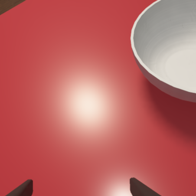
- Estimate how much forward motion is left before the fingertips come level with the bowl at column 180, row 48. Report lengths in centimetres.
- About 11.8 cm
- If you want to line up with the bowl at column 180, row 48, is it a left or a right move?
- Right
